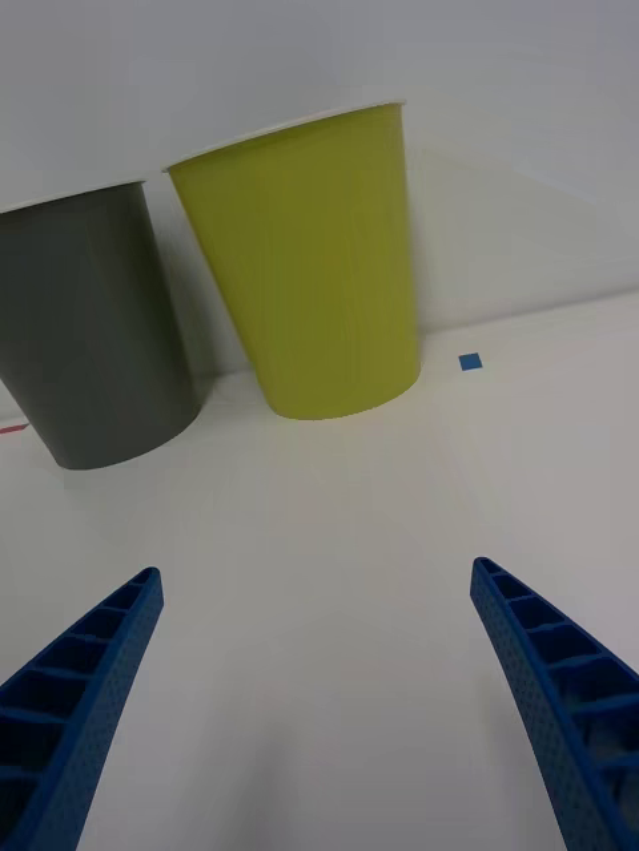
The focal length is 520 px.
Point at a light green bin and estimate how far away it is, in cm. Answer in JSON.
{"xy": [312, 266], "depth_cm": 40.5}
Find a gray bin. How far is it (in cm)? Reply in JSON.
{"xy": [95, 331], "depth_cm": 44.0}
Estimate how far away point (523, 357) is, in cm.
48.7
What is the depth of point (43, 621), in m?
0.32
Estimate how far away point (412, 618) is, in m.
0.25
